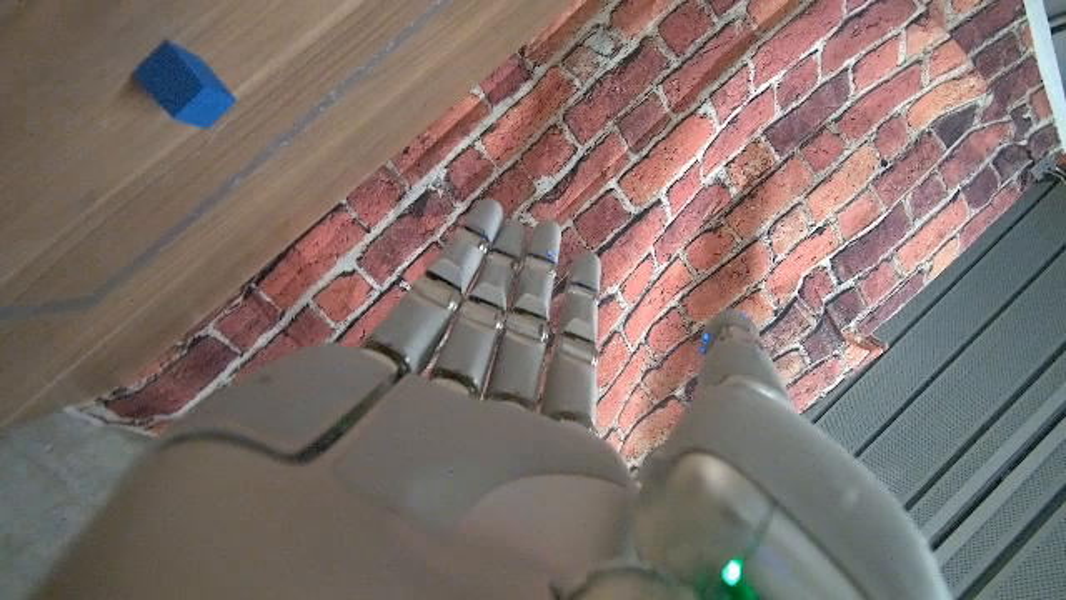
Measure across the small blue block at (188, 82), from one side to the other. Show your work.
True size ≈ 3.3 cm
Opposite edges: (163, 110), (206, 64)
Size in pixels = sqrt((206 - 163)^2 + (110 - 64)^2) = 63 px
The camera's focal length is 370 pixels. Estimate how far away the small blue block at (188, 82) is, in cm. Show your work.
Depth = focal length * true size / size in pixels = 370 * 3.3 / 63 = 19.4 cm
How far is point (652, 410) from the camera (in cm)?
77.5
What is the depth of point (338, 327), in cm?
63.1
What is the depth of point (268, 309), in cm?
61.0
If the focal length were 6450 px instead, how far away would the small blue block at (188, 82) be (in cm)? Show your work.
Depth = focal length * true size / size in pixels = 6450 * 3.3 / 63 = 337.9 cm
